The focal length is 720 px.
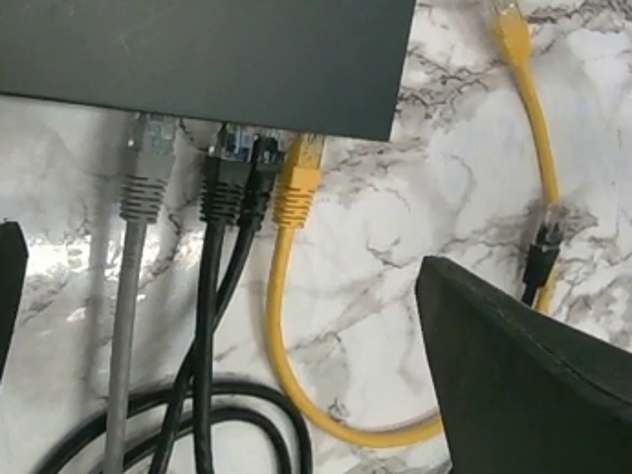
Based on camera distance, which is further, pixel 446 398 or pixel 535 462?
pixel 446 398

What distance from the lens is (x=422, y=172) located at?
12.38 inches

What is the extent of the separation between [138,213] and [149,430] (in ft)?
0.285

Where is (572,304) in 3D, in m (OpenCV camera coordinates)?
(0.146, 0.038, 0.430)

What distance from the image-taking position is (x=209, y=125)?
9.33 inches

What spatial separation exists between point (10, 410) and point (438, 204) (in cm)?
19.8

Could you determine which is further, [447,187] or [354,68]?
[447,187]

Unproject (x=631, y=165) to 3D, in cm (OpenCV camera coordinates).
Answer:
(18.3, -4.2, 43.4)

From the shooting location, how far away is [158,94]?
19.3 centimetres

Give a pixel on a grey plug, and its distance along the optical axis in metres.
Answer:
(147, 147), 0.206 metres

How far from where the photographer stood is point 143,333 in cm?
24.2

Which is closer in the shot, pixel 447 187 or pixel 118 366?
pixel 118 366

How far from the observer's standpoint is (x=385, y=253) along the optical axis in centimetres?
31.2

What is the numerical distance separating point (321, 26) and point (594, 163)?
236mm

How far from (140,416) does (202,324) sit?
0.143 ft

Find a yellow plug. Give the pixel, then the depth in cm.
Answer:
(297, 176), 24.6 cm

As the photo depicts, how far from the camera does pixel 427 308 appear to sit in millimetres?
148

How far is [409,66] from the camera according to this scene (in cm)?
29.2

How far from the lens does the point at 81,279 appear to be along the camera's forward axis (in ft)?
0.725
